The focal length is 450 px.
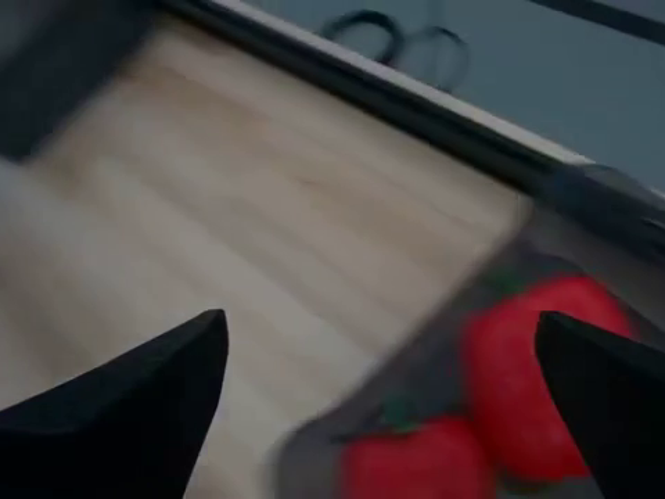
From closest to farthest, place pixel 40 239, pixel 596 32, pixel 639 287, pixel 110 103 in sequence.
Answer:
1. pixel 639 287
2. pixel 40 239
3. pixel 110 103
4. pixel 596 32

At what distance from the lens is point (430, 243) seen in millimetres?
274

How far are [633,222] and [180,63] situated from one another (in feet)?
1.16

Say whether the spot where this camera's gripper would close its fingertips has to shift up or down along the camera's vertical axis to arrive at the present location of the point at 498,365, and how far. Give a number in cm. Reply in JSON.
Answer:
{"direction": "down", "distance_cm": 2.6}

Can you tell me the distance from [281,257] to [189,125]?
142mm

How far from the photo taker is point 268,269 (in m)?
0.29

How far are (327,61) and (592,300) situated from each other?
240mm

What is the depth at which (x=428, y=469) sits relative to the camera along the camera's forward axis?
174mm

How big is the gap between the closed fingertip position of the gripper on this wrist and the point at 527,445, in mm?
97

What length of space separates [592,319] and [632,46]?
129.7 cm

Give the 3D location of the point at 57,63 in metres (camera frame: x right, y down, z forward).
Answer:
(-0.209, -0.142, 0.346)

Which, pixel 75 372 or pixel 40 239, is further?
pixel 40 239

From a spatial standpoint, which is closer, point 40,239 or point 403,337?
point 403,337

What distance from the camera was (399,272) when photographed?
0.891 ft

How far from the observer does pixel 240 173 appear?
12.84 inches

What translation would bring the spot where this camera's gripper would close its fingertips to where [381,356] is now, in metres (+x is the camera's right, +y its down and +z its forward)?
(0.015, 0.042, 0.148)

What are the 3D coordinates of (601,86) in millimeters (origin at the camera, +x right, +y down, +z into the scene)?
(682, -412, 1116)

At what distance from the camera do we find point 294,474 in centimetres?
24.4

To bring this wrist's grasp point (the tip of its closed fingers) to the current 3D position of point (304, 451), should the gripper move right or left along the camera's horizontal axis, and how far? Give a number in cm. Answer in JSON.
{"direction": "left", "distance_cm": 2.9}

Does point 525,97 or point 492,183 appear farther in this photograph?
point 525,97

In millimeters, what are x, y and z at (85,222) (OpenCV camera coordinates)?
(-187, -20, 344)

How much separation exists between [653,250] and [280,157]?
0.24 metres

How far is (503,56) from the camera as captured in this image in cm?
121.3

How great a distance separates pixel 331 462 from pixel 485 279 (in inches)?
5.24

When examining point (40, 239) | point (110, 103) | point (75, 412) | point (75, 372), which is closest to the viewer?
point (75, 412)

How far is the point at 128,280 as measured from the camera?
31.6 centimetres

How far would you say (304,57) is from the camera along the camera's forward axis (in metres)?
0.33
